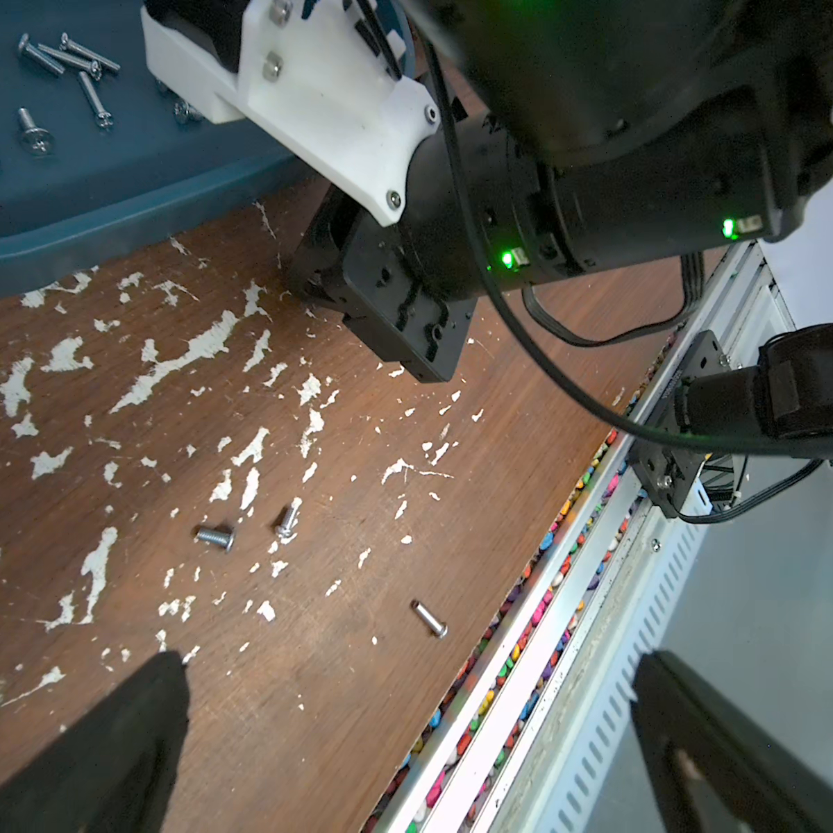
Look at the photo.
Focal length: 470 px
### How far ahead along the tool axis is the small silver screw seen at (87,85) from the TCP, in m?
0.182 m

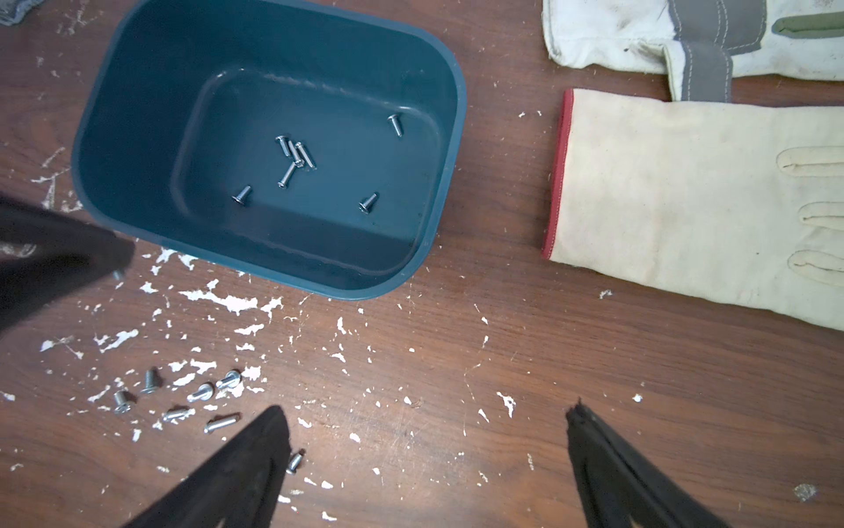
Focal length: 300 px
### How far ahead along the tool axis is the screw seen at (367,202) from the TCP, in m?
0.169 m

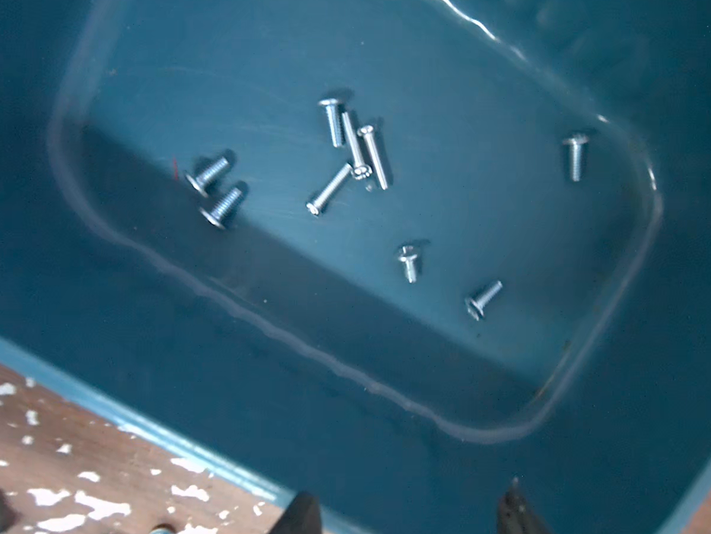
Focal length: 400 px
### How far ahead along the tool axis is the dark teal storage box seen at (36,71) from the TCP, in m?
0.084 m

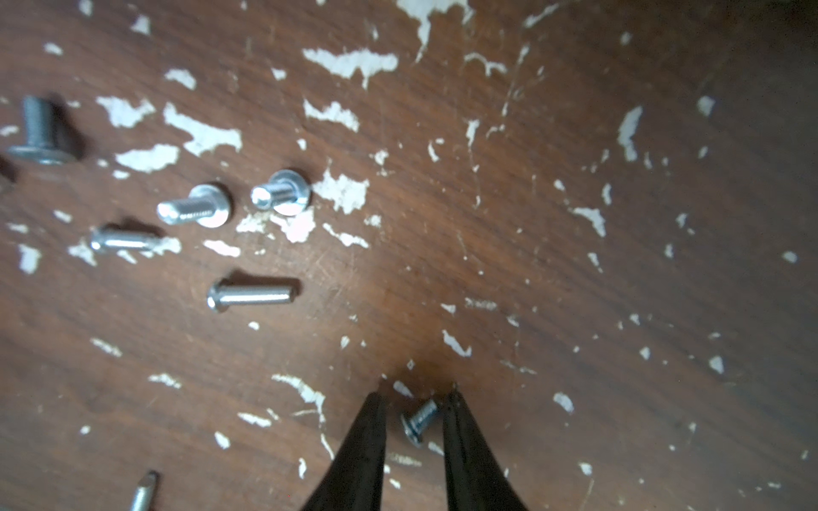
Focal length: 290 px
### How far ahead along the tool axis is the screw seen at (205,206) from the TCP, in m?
0.013 m

